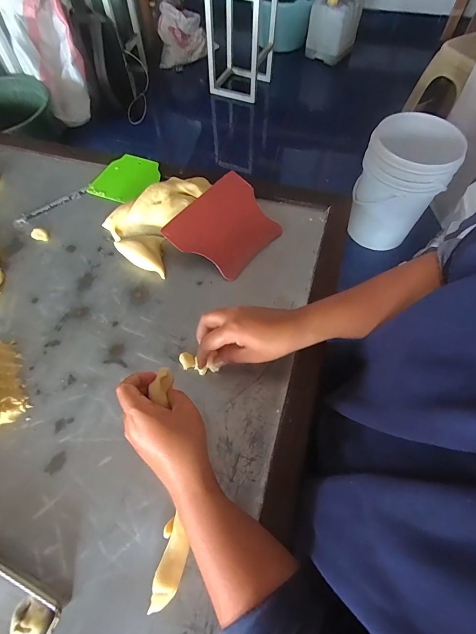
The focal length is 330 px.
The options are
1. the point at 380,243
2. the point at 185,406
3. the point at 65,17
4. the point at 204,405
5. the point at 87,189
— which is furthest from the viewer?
the point at 65,17

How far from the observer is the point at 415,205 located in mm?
1185

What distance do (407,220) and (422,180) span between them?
0.543 feet

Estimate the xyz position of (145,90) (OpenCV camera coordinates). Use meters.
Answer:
(-0.541, -1.319, 1.901)

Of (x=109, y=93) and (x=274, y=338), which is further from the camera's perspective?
(x=109, y=93)

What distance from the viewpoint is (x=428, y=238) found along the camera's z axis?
1.259 m

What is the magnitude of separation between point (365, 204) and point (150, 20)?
1860 mm

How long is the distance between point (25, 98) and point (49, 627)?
205.9 cm

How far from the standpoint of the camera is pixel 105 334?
0.469 metres

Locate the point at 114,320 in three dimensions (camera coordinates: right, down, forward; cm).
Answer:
(-18.2, 0.5, 48.1)

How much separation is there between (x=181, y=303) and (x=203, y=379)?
12.5 centimetres

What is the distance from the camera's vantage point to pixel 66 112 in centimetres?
168.6

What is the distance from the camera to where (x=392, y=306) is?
0.392 metres

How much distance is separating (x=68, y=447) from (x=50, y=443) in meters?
0.023

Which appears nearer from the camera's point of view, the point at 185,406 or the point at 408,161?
the point at 185,406

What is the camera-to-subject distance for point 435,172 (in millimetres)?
1067

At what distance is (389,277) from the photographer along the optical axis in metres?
0.401

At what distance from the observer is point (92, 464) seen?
390mm

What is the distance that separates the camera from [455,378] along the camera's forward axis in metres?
0.228

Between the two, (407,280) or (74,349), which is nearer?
(407,280)

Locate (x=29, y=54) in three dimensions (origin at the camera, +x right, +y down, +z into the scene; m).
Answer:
(-0.987, -1.240, 1.543)

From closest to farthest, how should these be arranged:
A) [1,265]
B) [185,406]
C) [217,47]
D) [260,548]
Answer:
[260,548]
[185,406]
[1,265]
[217,47]

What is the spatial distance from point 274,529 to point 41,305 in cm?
43.7
